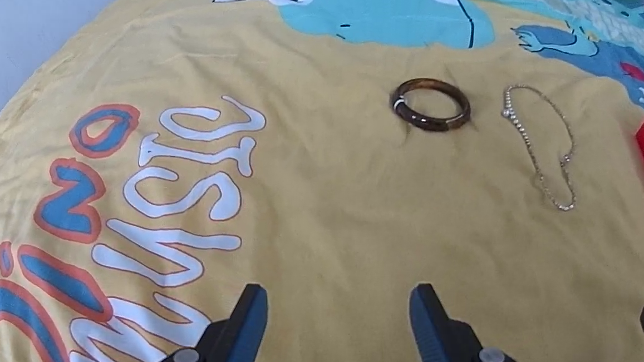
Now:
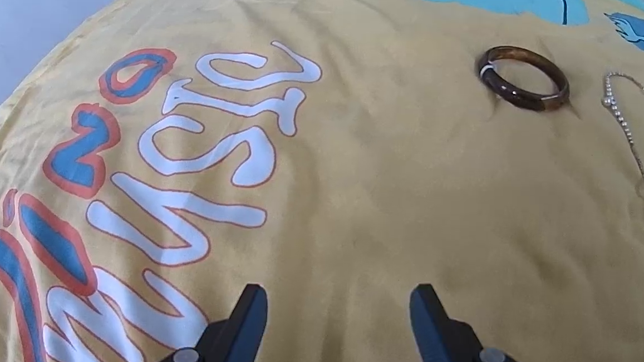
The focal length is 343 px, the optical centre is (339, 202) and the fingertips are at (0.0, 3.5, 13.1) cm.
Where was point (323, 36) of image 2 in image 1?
[264, 87]
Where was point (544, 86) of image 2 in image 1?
[448, 110]
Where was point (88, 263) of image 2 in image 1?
[102, 295]
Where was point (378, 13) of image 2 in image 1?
[306, 60]
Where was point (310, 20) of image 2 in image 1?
[251, 72]
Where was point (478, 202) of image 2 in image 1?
[396, 211]
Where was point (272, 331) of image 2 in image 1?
[270, 330]
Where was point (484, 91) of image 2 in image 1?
[397, 122]
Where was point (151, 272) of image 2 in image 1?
[159, 294]
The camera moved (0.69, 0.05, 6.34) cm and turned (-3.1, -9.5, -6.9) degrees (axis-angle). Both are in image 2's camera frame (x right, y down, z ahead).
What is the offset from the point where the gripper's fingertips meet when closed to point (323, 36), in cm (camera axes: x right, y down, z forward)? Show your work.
Match in image 1: (264, 87)
Lens distortion: too large to triangulate
Depth by eye ≈ 26.9 cm
Right of the camera ≈ -1.4 cm
Down from the camera ≈ -14.2 cm
Offset = (right, down, depth) - fingertips = (-1.4, -14.2, 26.9) - (0.0, 3.5, 13.1) = (-1.4, -17.7, 13.8) cm
If I closed now, would that point be between the fingertips? no
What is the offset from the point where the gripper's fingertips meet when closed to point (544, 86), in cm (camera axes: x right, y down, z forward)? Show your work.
Match in image 1: (448, 110)
Lens distortion: too large to triangulate
Depth by eye ≈ 21.7 cm
Right of the camera ≈ 15.7 cm
Down from the camera ≈ -8.9 cm
Offset = (right, down, depth) - fingertips = (15.7, -8.9, 21.7) - (0.0, 3.5, 13.1) = (15.7, -12.4, 8.6) cm
If I closed now, would that point be between the fingertips? no
